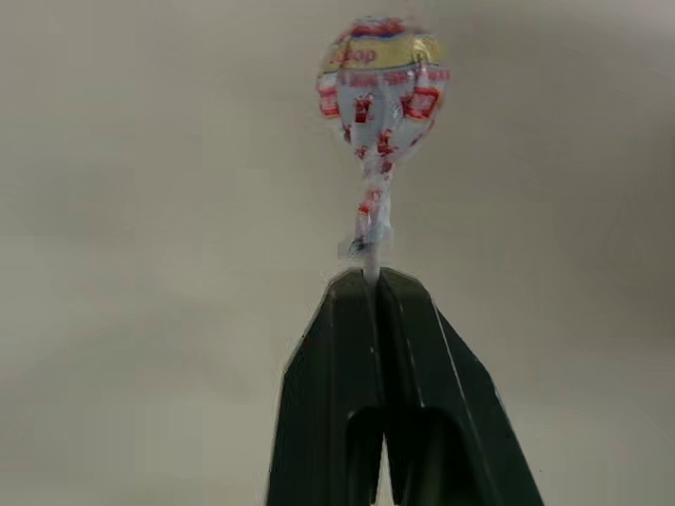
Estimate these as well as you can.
Guess how far the white lollipop seen at 382,78 is from the lens. Answer in millimetres. No need to be exact.
103 mm.
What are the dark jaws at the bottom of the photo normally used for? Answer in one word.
gripping
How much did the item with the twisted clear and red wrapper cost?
The photo doesn't show its price, so I can't tell.
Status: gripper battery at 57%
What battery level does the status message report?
The gripper battery is at 57%.
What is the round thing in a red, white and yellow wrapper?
a wrapped lollipop
